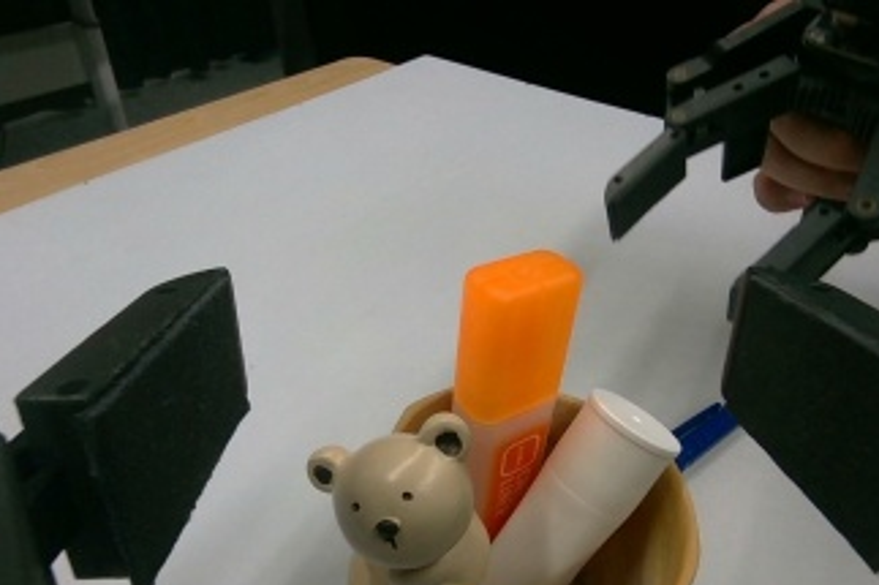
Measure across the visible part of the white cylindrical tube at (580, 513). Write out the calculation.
Actual span ~ 2.2 cm
Opposite edges: (534, 483), (611, 534)
Span in pixels = sqrt((611 - 534)**2 + (534 - 483)**2) = 92 px
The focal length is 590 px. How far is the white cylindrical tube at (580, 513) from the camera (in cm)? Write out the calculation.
Distance = focal length * actual span / span in pixels = 590 * 2.2 / 92 = 14.1 cm
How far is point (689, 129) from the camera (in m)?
0.216
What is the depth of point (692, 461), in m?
0.241
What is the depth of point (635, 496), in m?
0.139
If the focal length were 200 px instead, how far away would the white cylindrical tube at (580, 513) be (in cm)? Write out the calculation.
Distance = focal length * actual span / span in pixels = 200 * 2.2 / 92 = 4.8 cm
